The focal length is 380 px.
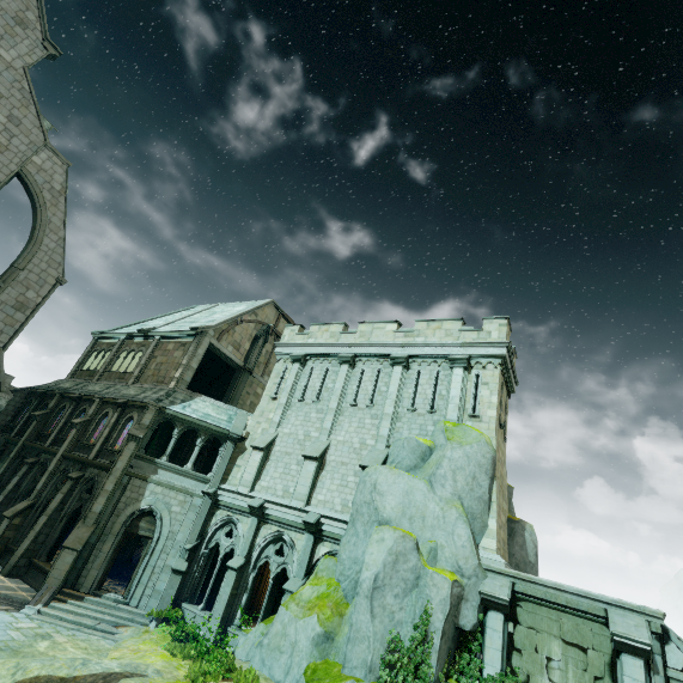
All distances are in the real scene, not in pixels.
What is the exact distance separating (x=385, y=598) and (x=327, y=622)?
2641 millimetres

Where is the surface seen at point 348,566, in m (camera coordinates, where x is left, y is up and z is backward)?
(-0.29, -8.45, -14.70)

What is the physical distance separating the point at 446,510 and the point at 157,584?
14.2m

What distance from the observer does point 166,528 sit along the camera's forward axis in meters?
19.3

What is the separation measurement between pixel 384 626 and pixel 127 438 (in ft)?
49.6

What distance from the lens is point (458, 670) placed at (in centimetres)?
1188

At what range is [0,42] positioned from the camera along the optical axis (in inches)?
768

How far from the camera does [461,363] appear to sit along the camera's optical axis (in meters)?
18.4

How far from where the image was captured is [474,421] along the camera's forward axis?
17055 mm

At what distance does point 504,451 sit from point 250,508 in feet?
40.8

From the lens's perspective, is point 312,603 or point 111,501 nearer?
point 312,603

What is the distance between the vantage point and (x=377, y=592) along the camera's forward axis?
40.0 feet

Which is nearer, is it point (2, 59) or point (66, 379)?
point (2, 59)

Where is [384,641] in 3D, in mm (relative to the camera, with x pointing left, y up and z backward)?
(-1298, -8909, -11664)

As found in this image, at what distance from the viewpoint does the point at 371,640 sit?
459 inches

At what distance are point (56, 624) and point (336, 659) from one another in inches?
439

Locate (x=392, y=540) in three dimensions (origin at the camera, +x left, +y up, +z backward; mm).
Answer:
(-1714, -6522, -12818)

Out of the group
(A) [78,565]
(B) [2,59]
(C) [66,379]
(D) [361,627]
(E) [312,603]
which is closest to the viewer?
(D) [361,627]

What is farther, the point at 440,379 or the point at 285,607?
the point at 440,379

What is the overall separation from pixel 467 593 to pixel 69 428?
23.9 m

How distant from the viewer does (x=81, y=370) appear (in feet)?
96.9

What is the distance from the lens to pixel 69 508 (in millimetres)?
19551

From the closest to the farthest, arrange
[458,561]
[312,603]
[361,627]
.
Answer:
1. [361,627]
2. [458,561]
3. [312,603]
